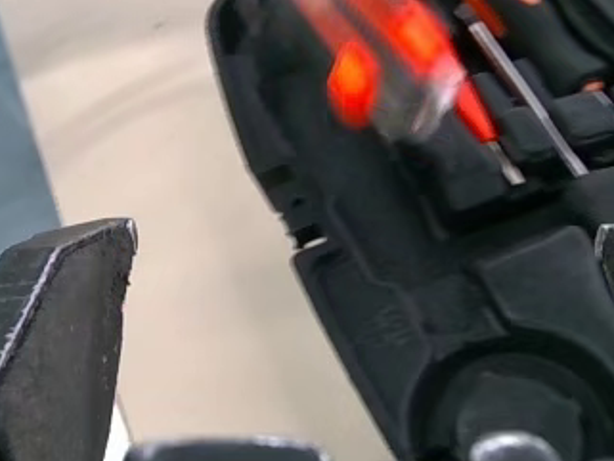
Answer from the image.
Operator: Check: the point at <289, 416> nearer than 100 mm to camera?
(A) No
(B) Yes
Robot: (A) No
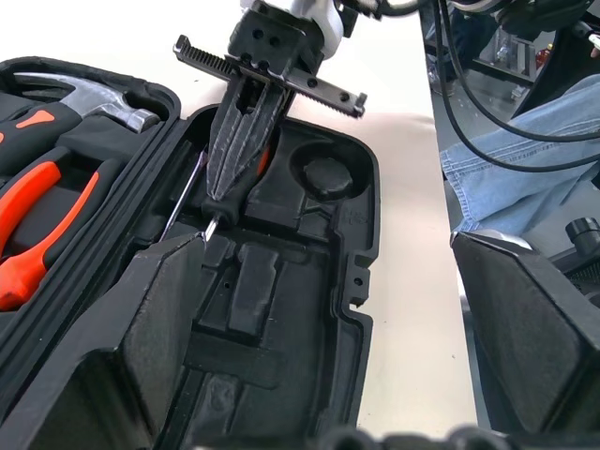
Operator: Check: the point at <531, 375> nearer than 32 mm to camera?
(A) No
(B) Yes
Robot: (A) No
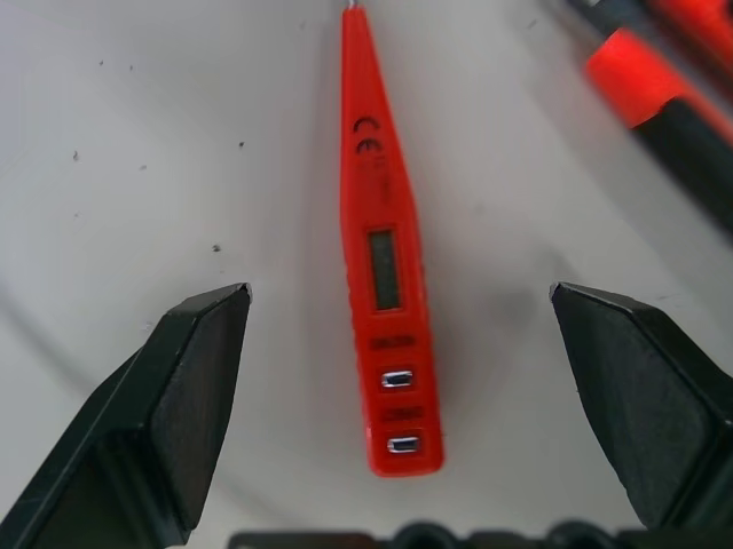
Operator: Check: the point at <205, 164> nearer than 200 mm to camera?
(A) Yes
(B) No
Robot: (A) Yes
